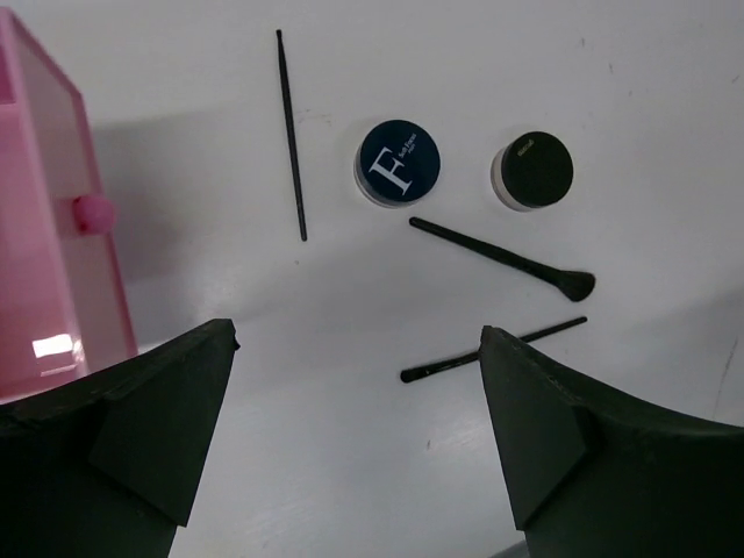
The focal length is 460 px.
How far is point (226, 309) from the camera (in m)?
0.34
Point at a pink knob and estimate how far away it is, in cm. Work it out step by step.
Pixel: (94, 209)
Edge pixels: (94, 194), (94, 233)
Span in the image = 233 − 194 = 39 px
Physical span ≈ 1.8 cm
Depth = focal length × physical span / span in the image = 460 × 1.8 / 39 = 21.2 cm
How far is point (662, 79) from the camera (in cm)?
43.7
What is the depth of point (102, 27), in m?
0.33
